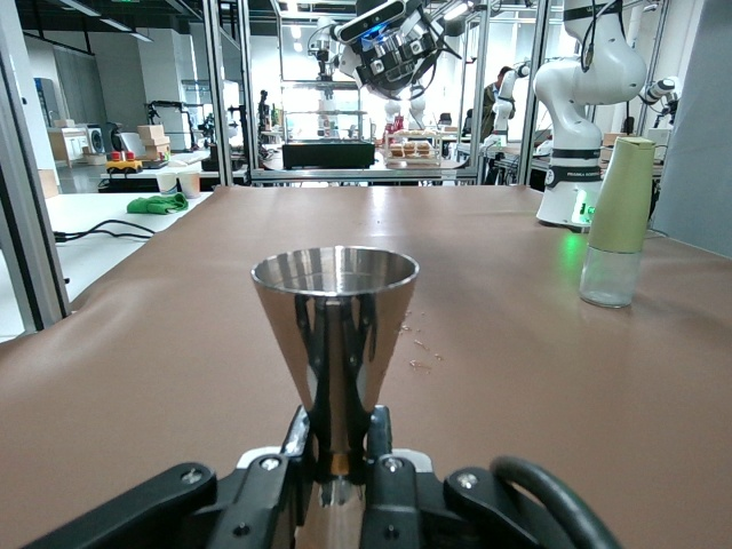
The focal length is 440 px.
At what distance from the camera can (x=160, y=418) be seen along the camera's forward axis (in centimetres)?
40.3

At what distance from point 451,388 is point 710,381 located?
277 mm

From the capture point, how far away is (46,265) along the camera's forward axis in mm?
529

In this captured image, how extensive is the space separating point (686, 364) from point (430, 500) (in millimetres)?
516

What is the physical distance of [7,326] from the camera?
1.939 feet

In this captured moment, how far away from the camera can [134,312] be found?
61.3 cm

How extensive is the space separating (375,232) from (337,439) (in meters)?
0.938

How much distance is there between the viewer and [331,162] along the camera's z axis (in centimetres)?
232.6

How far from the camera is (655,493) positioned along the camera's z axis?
325 millimetres

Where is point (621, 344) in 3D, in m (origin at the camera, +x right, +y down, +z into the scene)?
(0.309, 0.080, 0.539)

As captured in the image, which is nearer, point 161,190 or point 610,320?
point 610,320

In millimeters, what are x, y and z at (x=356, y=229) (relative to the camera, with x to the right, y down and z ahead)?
(-32, -121, 1076)

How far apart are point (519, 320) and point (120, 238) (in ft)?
2.953

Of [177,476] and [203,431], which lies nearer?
[177,476]

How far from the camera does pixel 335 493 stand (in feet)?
0.457

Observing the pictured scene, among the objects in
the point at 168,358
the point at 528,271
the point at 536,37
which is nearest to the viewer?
the point at 168,358

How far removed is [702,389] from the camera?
450 mm
